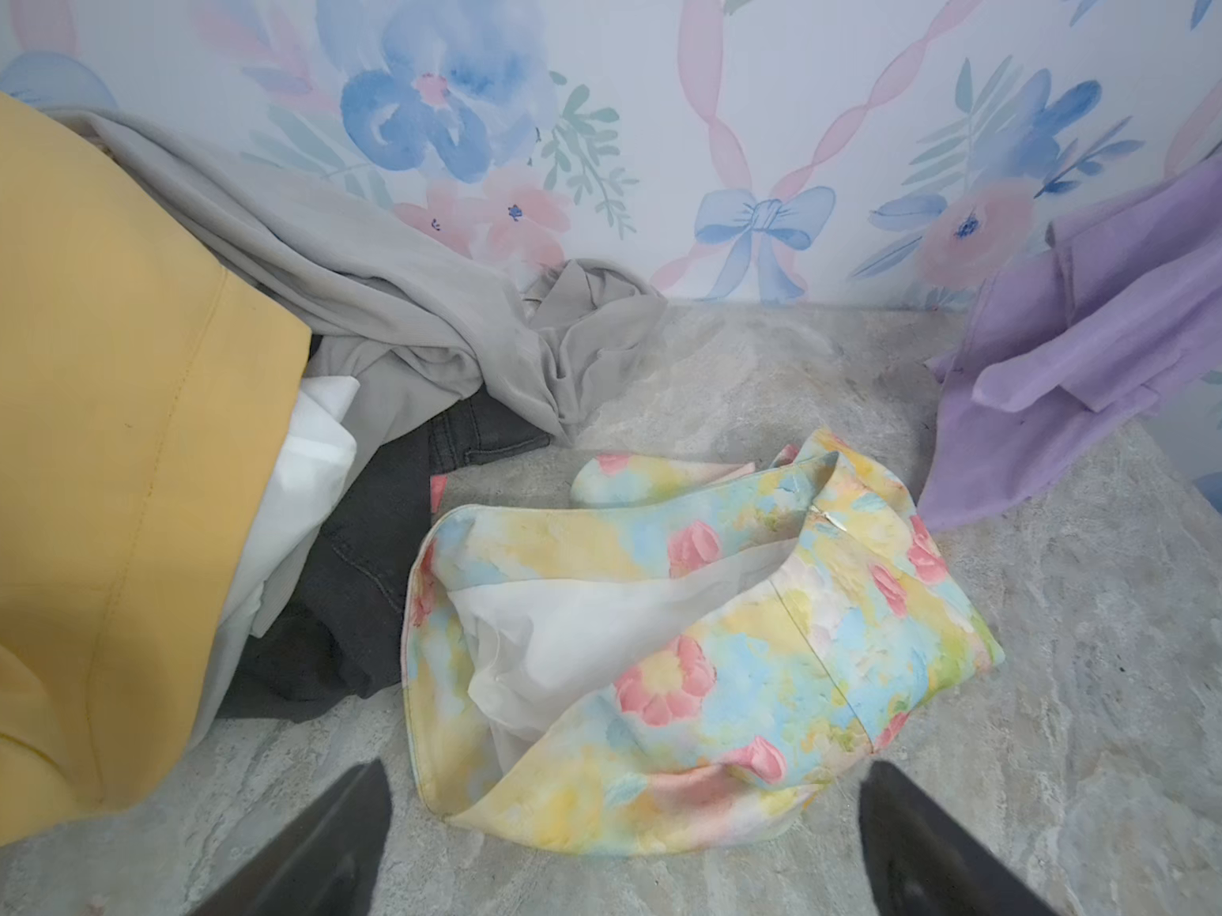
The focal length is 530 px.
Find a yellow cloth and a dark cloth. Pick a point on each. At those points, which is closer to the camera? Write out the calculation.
Yellow cloth: at (89, 370), depth ≈ 18.8 cm
Dark cloth: at (326, 654), depth ≈ 27.2 cm
Compare the depths: 18.8 < 27.2
Closer: yellow cloth
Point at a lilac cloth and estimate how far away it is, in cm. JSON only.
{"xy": [1180, 268], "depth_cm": 33.9}
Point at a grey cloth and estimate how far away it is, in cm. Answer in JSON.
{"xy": [426, 324], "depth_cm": 28.5}
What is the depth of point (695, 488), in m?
0.354
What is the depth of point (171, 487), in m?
0.205
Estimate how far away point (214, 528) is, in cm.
21.1
